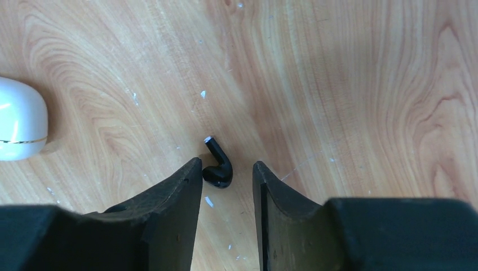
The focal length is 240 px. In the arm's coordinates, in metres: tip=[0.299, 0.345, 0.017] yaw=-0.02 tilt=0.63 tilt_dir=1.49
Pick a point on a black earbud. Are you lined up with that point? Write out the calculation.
Black earbud: pixel (216, 174)
Going straight down, the gripper lands at: (226, 162)
Offset right in the picture ~ -0.006 m
Offset up in the picture ~ -0.007 m
Picture right, in the arm's axes = (cos(yaw), sin(yaw)) = (cos(-0.02), sin(-0.02)) = (1.000, -0.020)
Picture up, in the arm's axes = (-sin(yaw), cos(yaw)) = (0.020, 1.000)
Move = offset right * picture right + offset up * picture up = -0.006 * (1.000, -0.020) + (-0.007) * (0.020, 1.000) = (-0.006, -0.007) m
Goal = tip + move = (0.299, 0.345) + (-0.006, -0.007) = (0.293, 0.338) m
Length of the move = sqrt((-0.006)**2 + (-0.007)**2) = 0.009 m
Lined up (within 0.02 m)? 0.009 < 0.02, so yes
